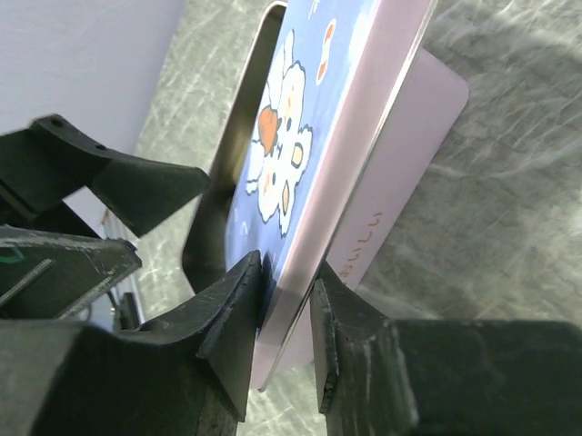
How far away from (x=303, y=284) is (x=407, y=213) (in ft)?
0.295

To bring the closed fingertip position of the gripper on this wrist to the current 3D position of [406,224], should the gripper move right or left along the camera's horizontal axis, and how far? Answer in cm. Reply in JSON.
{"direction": "right", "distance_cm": 6.1}

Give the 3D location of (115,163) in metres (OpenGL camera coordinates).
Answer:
(-0.118, 0.034, -0.230)

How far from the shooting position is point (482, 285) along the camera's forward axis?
153 millimetres

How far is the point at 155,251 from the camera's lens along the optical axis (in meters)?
0.441

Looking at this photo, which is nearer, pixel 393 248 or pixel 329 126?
pixel 329 126

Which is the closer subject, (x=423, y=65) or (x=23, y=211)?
(x=423, y=65)

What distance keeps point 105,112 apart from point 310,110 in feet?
1.573

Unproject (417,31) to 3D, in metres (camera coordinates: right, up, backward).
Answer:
(0.026, 0.041, -0.078)

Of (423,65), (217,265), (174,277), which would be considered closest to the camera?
(423,65)

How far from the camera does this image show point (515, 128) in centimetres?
14.8

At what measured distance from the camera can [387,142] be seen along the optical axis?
0.148 m

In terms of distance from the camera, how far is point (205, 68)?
0.373 meters

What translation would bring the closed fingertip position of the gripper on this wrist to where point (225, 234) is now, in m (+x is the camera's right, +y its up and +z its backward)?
(-0.050, 0.004, -0.123)

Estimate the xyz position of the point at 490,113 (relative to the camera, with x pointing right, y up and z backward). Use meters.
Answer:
(0.084, 0.045, -0.155)

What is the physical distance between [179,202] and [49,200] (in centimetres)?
7.6

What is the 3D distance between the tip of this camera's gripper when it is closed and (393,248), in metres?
0.067

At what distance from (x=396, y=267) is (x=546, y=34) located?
4.68 inches

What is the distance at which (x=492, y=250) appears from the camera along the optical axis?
0.495ft

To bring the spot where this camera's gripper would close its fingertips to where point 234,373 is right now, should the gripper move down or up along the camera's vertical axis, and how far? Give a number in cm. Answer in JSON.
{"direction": "down", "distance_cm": 2.2}

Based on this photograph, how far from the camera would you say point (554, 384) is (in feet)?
0.100

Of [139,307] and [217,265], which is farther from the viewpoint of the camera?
[139,307]

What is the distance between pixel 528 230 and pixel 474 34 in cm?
9.3

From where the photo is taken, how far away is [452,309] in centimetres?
16.2

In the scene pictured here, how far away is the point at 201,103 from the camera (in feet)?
1.228

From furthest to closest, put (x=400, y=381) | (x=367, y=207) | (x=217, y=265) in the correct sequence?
(x=217, y=265)
(x=367, y=207)
(x=400, y=381)

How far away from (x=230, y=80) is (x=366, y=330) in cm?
30.9
